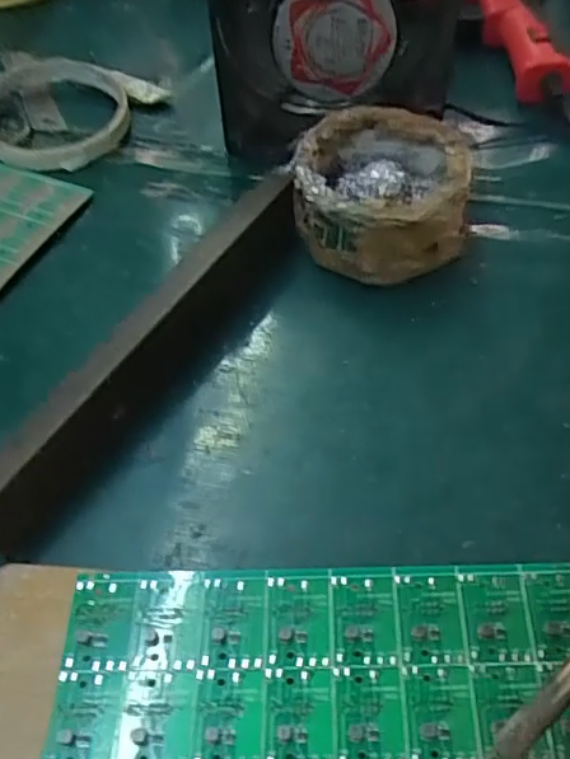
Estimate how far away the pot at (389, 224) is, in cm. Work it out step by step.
Edge pixels: (292, 196), (469, 196)
True span ≈ 8.6 cm
Span in the image = 469 - 292 = 177 px
Focal length ≈ 710 px
Depth = focal length × true span / span in the image = 710 × 8.6 / 177 = 34.5 cm
